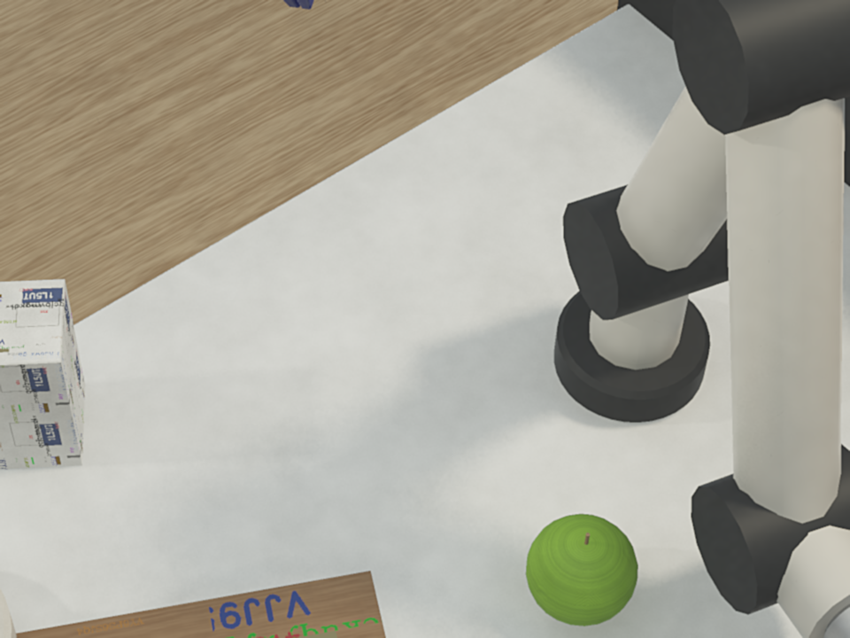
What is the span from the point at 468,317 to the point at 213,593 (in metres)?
0.27

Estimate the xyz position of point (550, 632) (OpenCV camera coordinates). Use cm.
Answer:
(7.8, 19.5, 124.3)

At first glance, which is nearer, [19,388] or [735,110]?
[735,110]

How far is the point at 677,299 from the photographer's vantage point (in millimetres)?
1275

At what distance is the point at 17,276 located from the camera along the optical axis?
102.07 inches

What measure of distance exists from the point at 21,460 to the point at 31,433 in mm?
32

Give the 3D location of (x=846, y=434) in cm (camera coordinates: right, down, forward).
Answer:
(28.2, 7.8, 133.8)

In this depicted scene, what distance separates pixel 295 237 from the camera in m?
1.43

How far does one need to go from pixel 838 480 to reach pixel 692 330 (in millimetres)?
224

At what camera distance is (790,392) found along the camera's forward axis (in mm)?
1089

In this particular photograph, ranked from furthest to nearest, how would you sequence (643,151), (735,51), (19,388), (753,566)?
(643,151) → (19,388) → (753,566) → (735,51)

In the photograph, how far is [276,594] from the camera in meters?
1.25

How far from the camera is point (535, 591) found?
1220mm

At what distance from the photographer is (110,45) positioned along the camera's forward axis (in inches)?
112.17

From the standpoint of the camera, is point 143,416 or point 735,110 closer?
point 735,110

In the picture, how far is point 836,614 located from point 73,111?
1859 millimetres

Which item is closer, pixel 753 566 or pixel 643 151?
pixel 753 566

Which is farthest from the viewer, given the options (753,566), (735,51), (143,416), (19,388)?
(143,416)

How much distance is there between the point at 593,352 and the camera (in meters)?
1.33

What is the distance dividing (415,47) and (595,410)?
5.236ft

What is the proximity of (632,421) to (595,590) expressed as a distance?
0.17 metres

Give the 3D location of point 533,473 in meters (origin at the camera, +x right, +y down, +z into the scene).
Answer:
(0.071, 0.102, 1.313)

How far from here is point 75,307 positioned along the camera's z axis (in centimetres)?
256.4
